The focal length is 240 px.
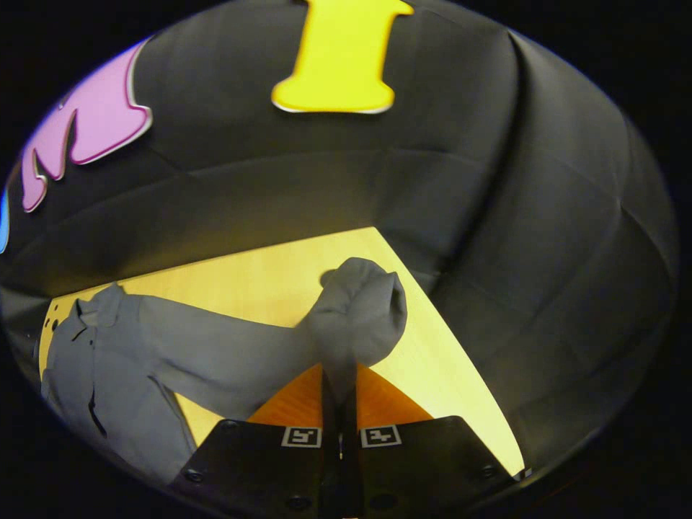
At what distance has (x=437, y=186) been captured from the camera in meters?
0.396

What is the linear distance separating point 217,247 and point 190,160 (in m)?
0.201

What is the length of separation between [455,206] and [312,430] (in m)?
0.510

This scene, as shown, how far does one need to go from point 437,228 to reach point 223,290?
451mm

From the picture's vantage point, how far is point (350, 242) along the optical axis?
1.286 ft

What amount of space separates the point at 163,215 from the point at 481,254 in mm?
622

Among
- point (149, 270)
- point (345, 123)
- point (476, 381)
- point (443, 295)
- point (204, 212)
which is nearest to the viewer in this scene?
point (476, 381)

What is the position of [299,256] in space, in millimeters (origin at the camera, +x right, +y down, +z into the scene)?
(-74, -6, 361)

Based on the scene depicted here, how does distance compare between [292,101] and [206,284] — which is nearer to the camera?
[292,101]

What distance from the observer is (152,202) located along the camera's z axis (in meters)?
0.229

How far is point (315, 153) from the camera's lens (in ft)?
0.880

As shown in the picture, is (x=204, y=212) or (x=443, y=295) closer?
(x=204, y=212)

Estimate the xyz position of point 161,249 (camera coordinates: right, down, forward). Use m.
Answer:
(-0.324, -0.022, 0.312)

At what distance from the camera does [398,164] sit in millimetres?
327

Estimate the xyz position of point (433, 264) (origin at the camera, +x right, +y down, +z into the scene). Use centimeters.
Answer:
(22.7, 1.5, 56.8)

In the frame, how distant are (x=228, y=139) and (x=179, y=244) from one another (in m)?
0.231

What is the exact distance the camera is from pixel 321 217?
1.271 feet

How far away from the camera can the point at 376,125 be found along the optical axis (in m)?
0.252

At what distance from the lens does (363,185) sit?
1.145ft

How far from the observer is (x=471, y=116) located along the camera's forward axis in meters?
0.258

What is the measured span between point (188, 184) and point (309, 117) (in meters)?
0.180

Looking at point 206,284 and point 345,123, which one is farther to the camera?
point 206,284

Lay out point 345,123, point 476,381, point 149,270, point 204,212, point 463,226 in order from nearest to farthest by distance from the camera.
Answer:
point 476,381 → point 345,123 → point 204,212 → point 149,270 → point 463,226
